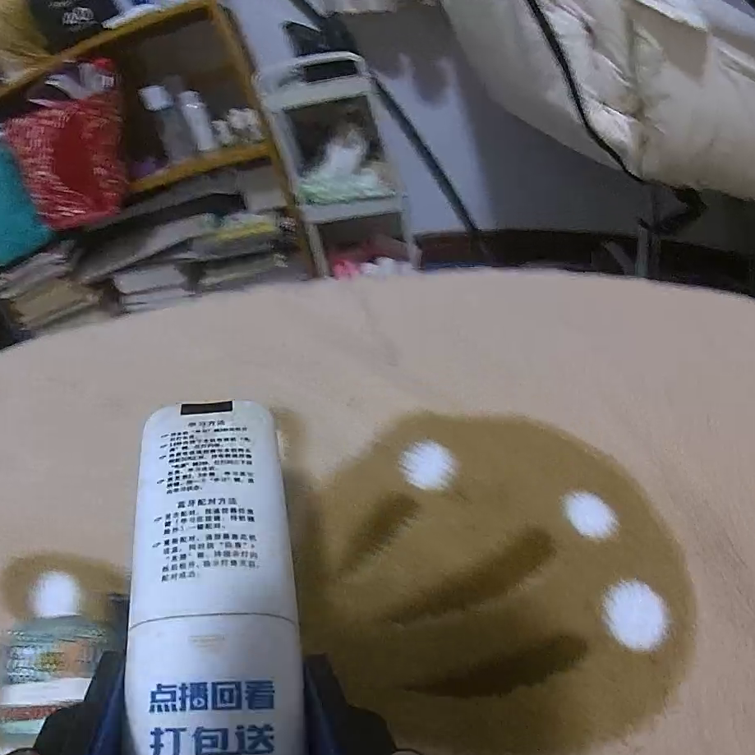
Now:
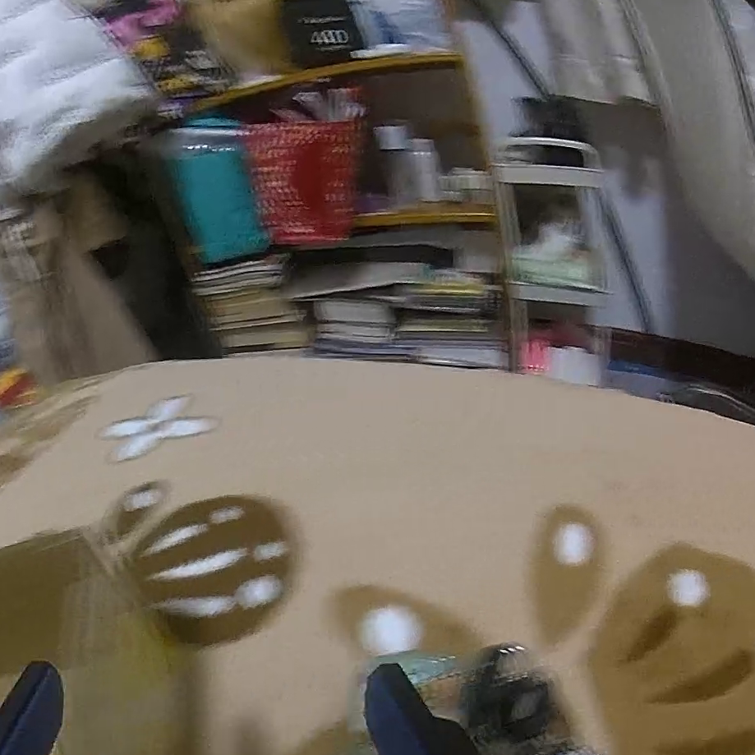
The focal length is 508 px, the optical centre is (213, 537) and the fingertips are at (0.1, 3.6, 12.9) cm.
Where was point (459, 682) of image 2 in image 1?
[87, 641]
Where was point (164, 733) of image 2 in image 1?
out of view
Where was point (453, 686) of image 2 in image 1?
[81, 647]
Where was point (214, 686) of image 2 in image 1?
out of view
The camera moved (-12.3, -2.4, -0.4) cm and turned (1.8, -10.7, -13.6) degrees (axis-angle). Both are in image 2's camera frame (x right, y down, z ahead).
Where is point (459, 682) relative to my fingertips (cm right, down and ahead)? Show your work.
Match in image 1: (87, 641)
Lens distortion: too large to triangulate
Depth by eye ≈ 18.5 cm
Right of the camera ≈ 10.1 cm
Down from the camera ≈ 6.0 cm
From the fingertips = (right, down, depth) - fingertips = (10.1, 6.0, 18.5) - (0.1, 3.6, 12.9) = (10.0, 2.4, 5.6) cm
Between the fingers? no
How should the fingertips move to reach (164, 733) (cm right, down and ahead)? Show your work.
Match in image 1: out of view, so can't triangulate
Depth by eye ≈ 20.3 cm
Right of the camera ≈ -2.0 cm
Down from the camera ≈ 8.3 cm
From the fingertips = (right, down, depth) - fingertips = (-2.0, 8.3, 20.3) - (0.1, 3.6, 12.9) = (-2.1, 4.7, 7.4) cm
Between the fingers? no
